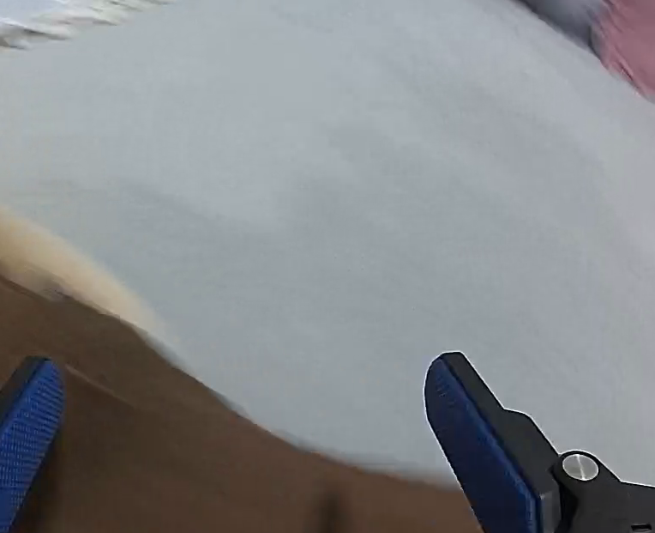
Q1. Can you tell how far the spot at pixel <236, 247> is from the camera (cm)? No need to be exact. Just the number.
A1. 28

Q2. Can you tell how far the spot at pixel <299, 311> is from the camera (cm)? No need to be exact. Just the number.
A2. 26

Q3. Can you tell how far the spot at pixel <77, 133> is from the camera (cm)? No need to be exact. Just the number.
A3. 29

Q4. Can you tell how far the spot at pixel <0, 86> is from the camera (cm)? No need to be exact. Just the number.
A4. 29

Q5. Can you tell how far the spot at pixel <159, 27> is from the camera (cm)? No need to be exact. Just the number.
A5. 40

